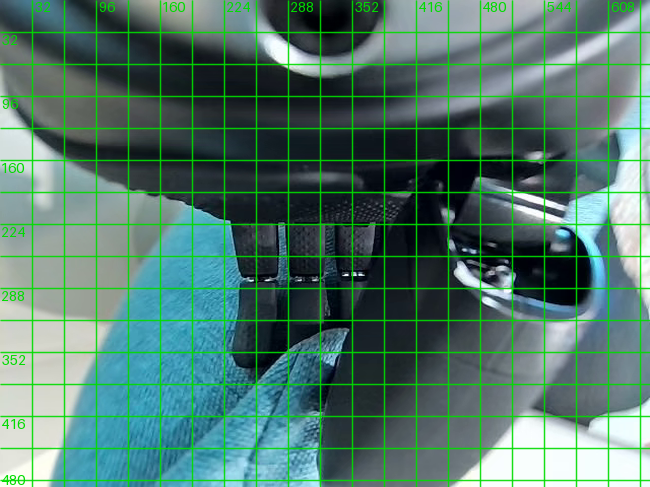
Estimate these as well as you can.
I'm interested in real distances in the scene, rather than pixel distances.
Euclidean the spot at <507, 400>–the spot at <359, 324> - 3.8 cm
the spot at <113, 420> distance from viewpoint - 8.5 cm
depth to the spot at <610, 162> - 6.7 cm
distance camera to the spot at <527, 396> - 6.7 cm
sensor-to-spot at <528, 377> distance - 6.4 cm
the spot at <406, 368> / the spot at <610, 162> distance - 6.4 cm
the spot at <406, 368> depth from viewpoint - 7.1 cm
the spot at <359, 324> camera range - 8.3 cm
